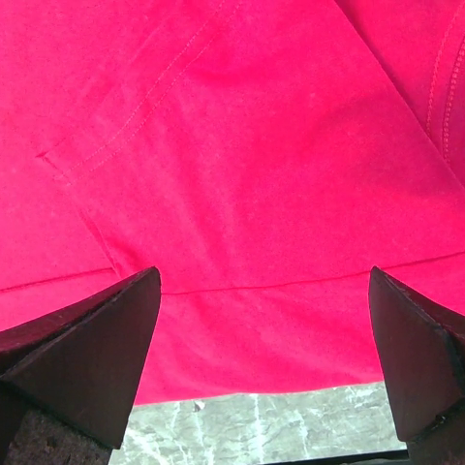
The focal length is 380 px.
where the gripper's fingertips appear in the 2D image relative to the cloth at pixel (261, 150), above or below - below
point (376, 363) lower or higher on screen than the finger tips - lower
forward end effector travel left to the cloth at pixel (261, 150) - 7.5 cm
